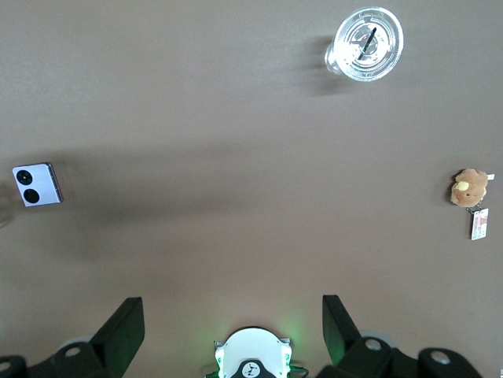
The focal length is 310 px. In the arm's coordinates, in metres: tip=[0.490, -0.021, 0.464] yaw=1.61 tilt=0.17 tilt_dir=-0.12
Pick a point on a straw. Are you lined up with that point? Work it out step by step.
Straw: pixel (368, 42)
Going straight down, the gripper lands at: (251, 154)
Error right in the image ≈ 0.167 m
Error up in the image ≈ 0.180 m
Image right, in the arm's axes = (cos(yaw), sin(yaw)) = (cos(1.61), sin(1.61)) = (-0.039, 0.999)
Image up, in the arm's axes = (-sin(yaw), cos(yaw)) = (-0.999, -0.039)
Move = error right * image right + error up * image up = 0.167 * (-0.039, 0.999) + 0.180 * (-0.999, -0.039) = (-0.186, 0.160) m
New position = tip + move = (0.490, -0.021) + (-0.186, 0.160) = (0.304, 0.139) m
Distance to move = sqrt((-0.186)^2 + 0.160^2) = 0.245 m
Lined up (within 0.02 m)? 0.245 >= 0.02, so no
